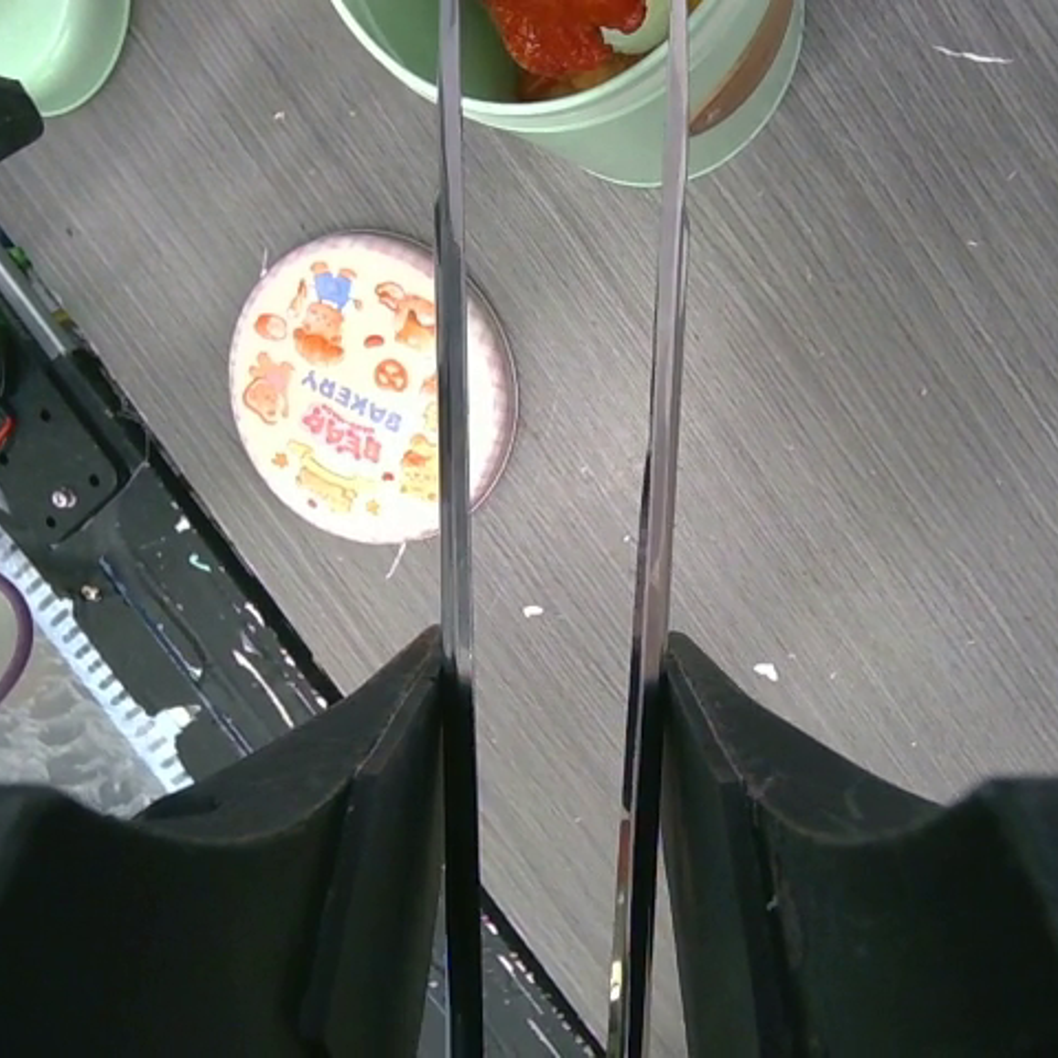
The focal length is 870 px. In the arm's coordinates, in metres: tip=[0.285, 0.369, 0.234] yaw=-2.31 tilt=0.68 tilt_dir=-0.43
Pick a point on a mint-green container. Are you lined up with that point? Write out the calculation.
Mint-green container: at (743, 42)
Going straight down, the gripper lands at: (692, 460)
Offset right in the picture ≈ 0.022 m
Offset up in the picture ≈ 0.121 m
Picture right, in the arm's axes = (cos(yaw), sin(yaw)) = (cos(-2.31), sin(-2.31)) = (-0.674, -0.739)
Picture up, in the arm's axes = (-sin(yaw), cos(yaw)) = (0.739, -0.674)
Move = offset right × picture right + offset up × picture up = 0.022 × (-0.674, -0.739) + 0.121 × (0.739, -0.674) = (0.075, -0.098) m
New position = tip + move = (0.285, 0.369) + (0.075, -0.098) = (0.360, 0.271) m
Length of the move = √(0.075² + (-0.098)²) = 0.123 m
Lined up (within 0.02 m)? 0.123 ≥ 0.02, so no
